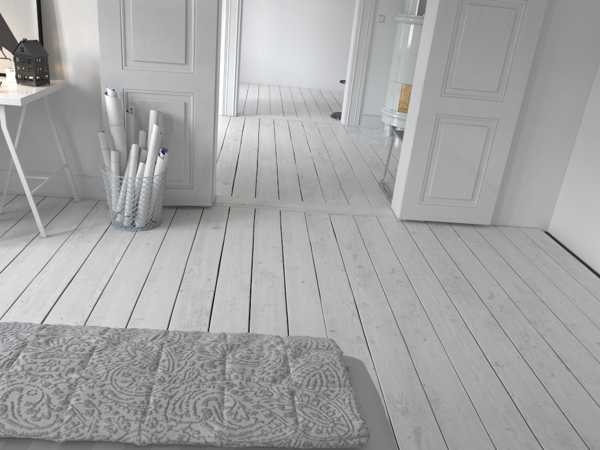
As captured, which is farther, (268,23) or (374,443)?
(268,23)

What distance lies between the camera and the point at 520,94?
334cm

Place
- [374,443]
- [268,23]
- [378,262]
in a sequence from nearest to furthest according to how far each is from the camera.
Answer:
[374,443] → [378,262] → [268,23]

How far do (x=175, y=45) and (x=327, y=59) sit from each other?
6.15 meters

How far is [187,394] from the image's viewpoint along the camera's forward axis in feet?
3.42

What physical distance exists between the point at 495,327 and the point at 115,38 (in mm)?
2593

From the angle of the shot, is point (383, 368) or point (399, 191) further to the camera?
point (399, 191)

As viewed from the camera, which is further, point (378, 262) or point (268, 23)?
point (268, 23)

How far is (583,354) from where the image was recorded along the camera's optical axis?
236 centimetres

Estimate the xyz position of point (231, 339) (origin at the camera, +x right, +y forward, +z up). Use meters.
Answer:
(-0.16, 1.25, -0.28)

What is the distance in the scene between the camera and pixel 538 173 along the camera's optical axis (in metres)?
3.64

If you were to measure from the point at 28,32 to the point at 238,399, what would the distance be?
286 centimetres

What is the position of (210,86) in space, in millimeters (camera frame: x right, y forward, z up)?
(-552, 3212, 845)

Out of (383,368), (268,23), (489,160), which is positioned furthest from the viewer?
(268,23)

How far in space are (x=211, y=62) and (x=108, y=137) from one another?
79 centimetres

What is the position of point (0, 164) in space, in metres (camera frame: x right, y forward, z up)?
(-1.95, 3.38, 0.38)

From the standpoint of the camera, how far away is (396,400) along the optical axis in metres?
1.96

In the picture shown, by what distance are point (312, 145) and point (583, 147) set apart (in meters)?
2.65

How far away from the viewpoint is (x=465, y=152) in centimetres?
347

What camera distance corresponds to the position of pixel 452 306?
104 inches

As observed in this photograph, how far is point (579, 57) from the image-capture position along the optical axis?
3.34 m

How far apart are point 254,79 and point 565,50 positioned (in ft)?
20.6

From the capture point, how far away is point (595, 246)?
10.8ft
